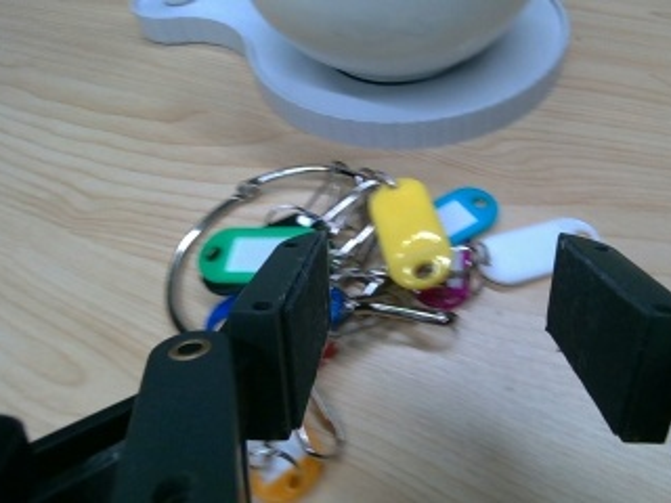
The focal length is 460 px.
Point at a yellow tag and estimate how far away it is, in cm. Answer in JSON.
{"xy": [416, 246], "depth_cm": 14.8}
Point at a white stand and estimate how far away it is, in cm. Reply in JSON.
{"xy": [433, 112], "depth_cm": 19.8}
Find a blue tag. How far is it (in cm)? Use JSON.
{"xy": [468, 204], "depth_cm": 17.7}
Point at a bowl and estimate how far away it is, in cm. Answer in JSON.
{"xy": [391, 40], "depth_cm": 16.7}
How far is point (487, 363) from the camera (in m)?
0.147
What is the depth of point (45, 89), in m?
0.252
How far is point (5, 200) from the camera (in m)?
0.203
